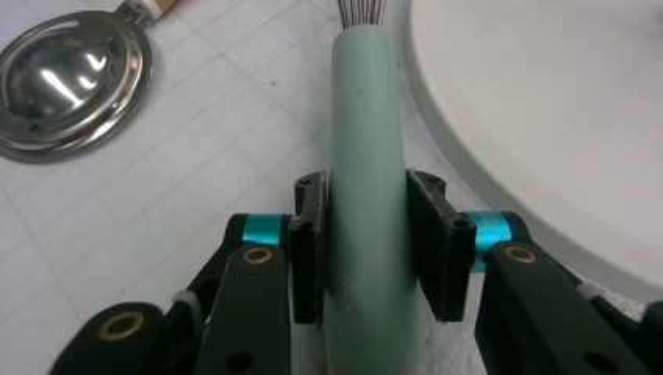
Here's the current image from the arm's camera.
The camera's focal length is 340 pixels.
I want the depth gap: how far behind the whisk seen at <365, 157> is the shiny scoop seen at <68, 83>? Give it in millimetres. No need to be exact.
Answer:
About 45 millimetres.
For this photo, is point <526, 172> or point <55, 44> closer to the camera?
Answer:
Point <526, 172>.
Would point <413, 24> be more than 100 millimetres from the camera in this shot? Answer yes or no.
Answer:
Yes.
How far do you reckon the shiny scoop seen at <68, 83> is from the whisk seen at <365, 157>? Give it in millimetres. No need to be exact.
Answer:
About 126 millimetres.
